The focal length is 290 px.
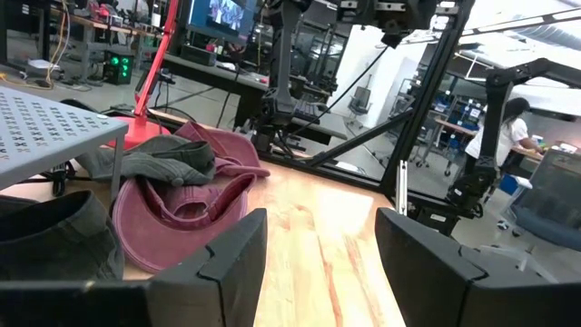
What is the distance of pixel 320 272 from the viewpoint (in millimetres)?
396

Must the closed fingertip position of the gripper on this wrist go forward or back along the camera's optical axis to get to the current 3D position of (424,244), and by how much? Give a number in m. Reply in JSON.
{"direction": "back", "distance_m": 0.035}

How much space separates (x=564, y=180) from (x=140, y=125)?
353.6cm

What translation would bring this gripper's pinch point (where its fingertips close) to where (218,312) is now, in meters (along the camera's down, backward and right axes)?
(0.010, 0.051, -0.025)

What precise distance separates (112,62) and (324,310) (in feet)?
18.468

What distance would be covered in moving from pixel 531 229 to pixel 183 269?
132.63 inches

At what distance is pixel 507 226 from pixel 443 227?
276.9 centimetres

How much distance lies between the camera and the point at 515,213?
9.068 feet

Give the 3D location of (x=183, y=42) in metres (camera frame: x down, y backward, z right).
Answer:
(-0.483, -1.135, -0.423)

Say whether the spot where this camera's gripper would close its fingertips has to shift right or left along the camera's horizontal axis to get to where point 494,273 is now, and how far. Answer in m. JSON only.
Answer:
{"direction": "right", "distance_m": 0.032}

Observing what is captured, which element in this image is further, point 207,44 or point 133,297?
point 207,44

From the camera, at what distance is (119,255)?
0.276m

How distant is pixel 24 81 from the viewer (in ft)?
11.731

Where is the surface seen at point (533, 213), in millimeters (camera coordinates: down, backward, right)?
(442, -2774, 2296)

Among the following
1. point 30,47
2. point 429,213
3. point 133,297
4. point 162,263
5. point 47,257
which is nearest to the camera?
point 133,297

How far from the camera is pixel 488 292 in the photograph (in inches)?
2.10

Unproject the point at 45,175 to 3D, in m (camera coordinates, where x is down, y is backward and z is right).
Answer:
(0.012, -0.390, -0.331)

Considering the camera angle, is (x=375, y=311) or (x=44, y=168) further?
(x=375, y=311)

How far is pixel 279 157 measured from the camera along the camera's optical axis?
2.540 ft

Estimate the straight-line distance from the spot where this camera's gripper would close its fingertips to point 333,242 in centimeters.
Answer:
38.8

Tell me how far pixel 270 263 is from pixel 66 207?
9.01 inches

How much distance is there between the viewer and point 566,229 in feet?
8.526

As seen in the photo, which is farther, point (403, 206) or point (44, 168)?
point (403, 206)

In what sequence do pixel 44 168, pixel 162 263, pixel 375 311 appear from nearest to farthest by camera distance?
pixel 44 168 < pixel 162 263 < pixel 375 311

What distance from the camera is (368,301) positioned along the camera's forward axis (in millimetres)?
370

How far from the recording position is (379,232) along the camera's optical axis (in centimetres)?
10.3

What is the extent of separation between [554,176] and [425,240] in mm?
3617
